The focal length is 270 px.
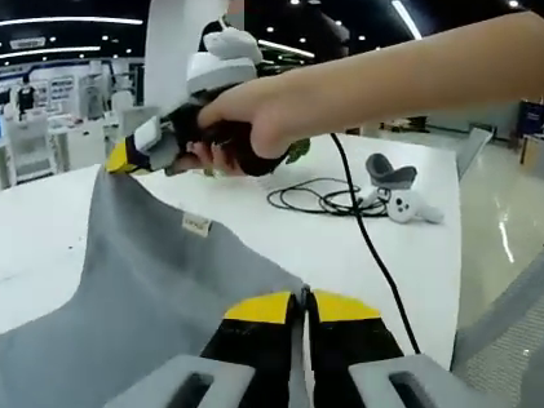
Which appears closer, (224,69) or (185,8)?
(224,69)

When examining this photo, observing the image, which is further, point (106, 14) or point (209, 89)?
point (106, 14)

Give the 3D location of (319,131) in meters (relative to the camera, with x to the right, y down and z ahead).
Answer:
(0.034, -0.052, 0.190)

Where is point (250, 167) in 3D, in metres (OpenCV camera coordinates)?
(-0.019, -0.031, 0.233)

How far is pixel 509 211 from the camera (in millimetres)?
2296

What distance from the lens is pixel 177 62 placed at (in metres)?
2.98

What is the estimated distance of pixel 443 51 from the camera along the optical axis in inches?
5.01

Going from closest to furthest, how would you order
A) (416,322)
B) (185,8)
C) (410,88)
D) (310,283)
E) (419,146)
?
(410,88) → (416,322) → (310,283) → (419,146) → (185,8)

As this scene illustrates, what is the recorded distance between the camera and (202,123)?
0.725 feet

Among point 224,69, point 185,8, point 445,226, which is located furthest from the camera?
point 185,8

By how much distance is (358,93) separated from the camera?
0.530ft

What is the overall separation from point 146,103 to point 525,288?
422.8cm

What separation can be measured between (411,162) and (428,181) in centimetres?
28.6

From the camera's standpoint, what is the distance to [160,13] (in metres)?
3.03

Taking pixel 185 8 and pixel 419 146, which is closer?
pixel 419 146

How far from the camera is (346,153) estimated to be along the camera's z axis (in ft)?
4.10

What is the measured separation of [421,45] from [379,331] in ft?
0.55

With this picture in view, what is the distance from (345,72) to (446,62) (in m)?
0.07

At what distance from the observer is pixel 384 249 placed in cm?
47.0

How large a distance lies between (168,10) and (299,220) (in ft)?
12.59

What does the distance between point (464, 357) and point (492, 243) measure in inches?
92.42

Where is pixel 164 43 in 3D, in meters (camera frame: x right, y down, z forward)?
(-1.557, -2.095, 3.070)

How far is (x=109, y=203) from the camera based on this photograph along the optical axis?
24.7 cm
